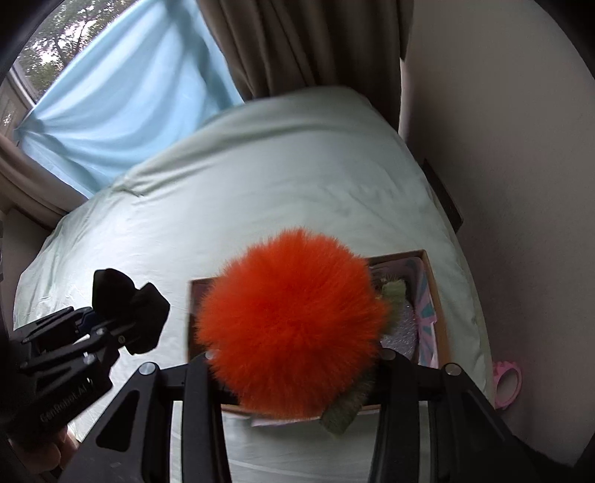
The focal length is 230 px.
### How much distance lies between point (x=470, y=170) and the fluffy orange pom-pom at (x=293, y=319), point to point? Reply in plain English.
It comes to 57.4 cm.

### What distance is point (x=276, y=172) from the camera at? Reply in plain English.
46.3 cm or so.

### In this photo, does the fluffy orange pom-pom at (x=293, y=319) lie less than 10 cm from the point the shot was taken from?
Yes

### Which of the two, point (x=283, y=206) or point (x=478, y=315), is further from the camera? Reply in plain English.
I think point (x=283, y=206).

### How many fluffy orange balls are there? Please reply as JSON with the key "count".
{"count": 1}

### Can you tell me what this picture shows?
A fluffy orange ball is held by a black gripper above an open box on a pale bed-like surface, with curtains and a window behind.

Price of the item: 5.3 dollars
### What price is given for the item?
The item's price is given as 5.3 dollars.

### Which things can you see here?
I can see a fluffy orange ball, an open box, black gripper parts, a pale sheet, brown curtains, a light blue cloth, a window and a pink ring-shaped item.

